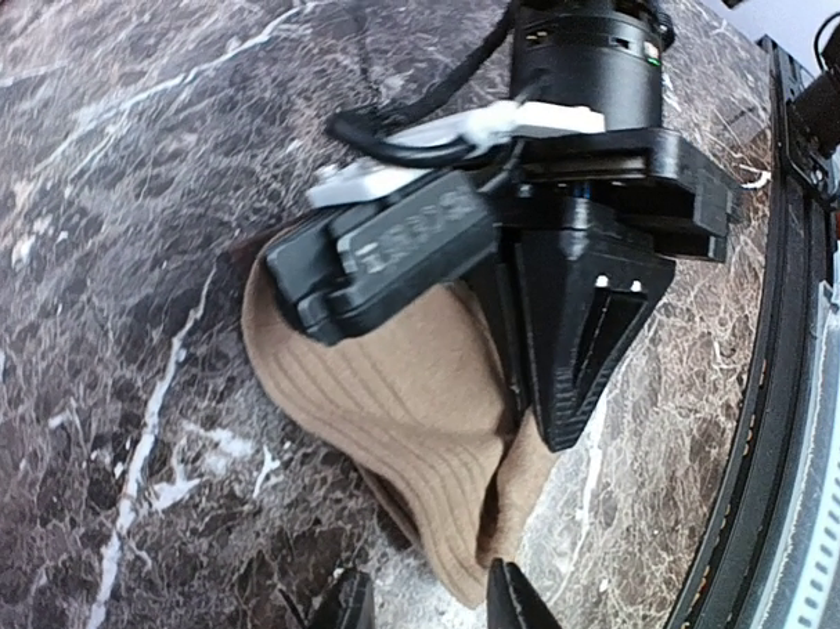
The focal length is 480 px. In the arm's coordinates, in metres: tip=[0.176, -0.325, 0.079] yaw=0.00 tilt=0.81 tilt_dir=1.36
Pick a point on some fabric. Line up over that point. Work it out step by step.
Fabric: pixel (406, 397)
Spot straight below the gripper: (385, 552)
Error right in the image ≈ 0.006 m
Error up in the image ≈ 0.055 m
Image right, in the arm's axes = (cos(yaw), sin(yaw)) = (cos(0.00), sin(0.00)) = (1.000, 0.000)
Image up, in the arm's axes = (-sin(yaw), cos(yaw)) = (0.000, 1.000)
Move = error right × image right + error up × image up = 0.006 × (1.000, 0.000) + 0.055 × (0.000, 1.000) = (0.006, 0.055) m
New position = tip + move = (0.176, -0.325) + (0.006, 0.055) = (0.182, -0.270) m
Length of the move = √(0.006² + 0.055²) = 0.055 m
Lined up before moving (within 0.02 m)? 0.055 ≥ 0.02, so no
